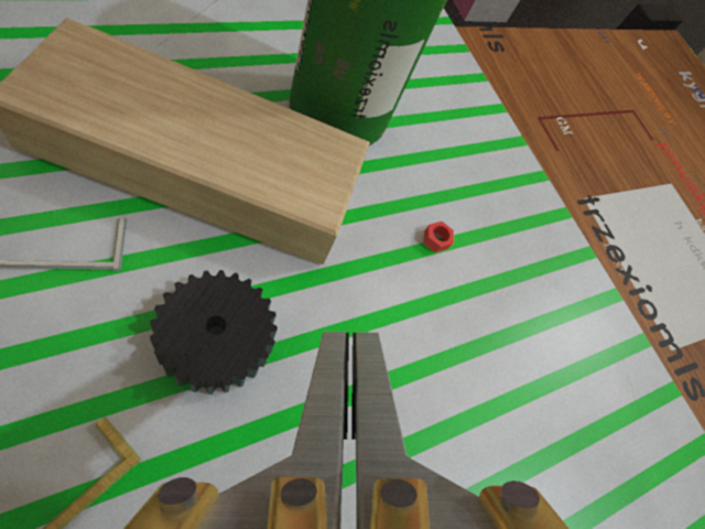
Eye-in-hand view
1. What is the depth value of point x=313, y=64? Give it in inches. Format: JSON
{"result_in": 7.6}
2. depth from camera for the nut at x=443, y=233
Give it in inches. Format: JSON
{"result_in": 8.8}
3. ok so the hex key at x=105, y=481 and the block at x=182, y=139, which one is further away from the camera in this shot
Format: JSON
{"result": "block"}
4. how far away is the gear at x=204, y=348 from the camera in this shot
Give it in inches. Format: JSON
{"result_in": 6.3}
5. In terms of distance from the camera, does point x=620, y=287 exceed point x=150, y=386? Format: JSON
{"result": true}
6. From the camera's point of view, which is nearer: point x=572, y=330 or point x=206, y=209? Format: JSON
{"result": "point x=206, y=209"}
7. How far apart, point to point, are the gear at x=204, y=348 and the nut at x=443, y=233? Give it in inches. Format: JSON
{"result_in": 4.9}
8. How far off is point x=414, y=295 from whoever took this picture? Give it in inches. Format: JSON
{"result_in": 8.1}
